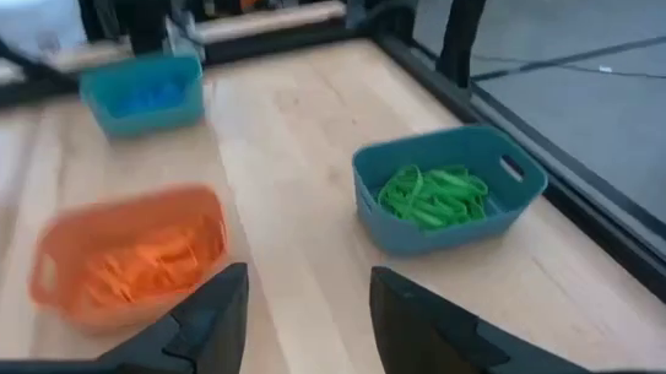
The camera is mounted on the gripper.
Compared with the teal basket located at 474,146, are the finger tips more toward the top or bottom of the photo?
bottom
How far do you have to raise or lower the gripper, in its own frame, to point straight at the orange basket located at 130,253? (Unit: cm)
down 10.4 cm
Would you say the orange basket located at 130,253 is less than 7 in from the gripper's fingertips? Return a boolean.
false
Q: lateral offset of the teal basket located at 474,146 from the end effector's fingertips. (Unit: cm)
right 18.6 cm
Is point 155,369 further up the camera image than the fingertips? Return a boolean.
false
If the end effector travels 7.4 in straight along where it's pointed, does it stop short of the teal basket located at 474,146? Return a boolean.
true
